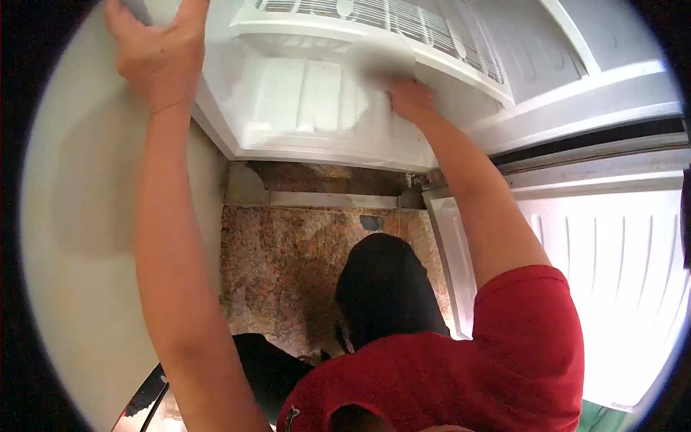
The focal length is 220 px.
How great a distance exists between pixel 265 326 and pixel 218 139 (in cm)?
54.6

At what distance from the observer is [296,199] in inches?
20.05

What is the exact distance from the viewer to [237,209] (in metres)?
0.554

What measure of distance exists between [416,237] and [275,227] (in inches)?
17.59

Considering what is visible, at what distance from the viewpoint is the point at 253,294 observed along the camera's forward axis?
57.5 cm

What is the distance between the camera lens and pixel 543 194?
23.3cm

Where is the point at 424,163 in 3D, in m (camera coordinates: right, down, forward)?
(0.152, -0.130, 0.497)

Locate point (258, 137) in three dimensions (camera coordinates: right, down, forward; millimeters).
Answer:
(-191, -153, 369)

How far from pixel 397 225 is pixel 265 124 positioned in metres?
0.494

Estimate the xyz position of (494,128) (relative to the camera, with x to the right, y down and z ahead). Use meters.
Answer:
(0.219, -0.148, 0.293)

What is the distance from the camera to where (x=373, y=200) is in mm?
579

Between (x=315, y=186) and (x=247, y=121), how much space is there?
0.317 metres

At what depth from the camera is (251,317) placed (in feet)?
1.871

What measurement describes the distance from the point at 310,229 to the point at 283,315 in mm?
275

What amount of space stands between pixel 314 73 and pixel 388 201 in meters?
0.375

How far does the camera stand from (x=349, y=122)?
0.429m

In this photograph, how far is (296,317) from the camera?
0.605m

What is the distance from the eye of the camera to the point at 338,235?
0.642 m
